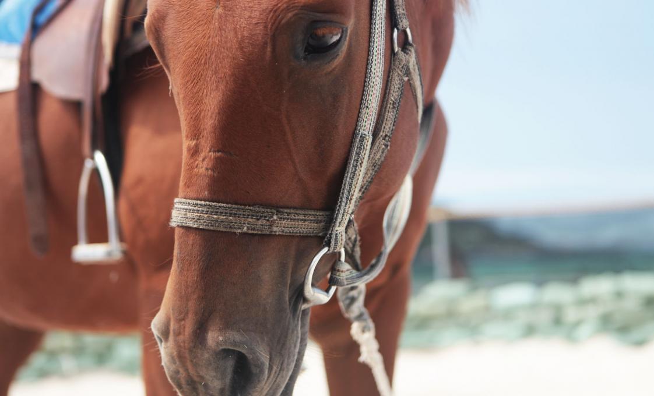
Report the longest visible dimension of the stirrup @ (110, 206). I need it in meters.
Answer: close to 0.166 m
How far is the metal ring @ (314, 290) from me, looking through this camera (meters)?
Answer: The metal ring @ (314, 290) sits about 1.032 m away.
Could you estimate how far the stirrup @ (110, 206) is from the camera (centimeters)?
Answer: 142.8 cm from the camera.
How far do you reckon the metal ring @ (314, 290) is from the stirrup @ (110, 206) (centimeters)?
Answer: I get 50.5 cm.
